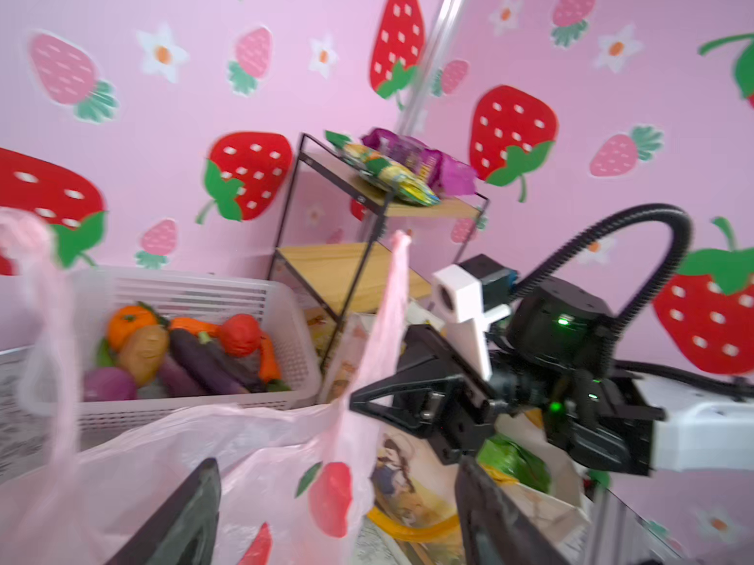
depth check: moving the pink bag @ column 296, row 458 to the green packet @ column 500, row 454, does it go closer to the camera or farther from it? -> Farther.
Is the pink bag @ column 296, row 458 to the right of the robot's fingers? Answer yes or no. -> No.
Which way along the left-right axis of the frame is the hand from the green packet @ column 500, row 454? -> Left.
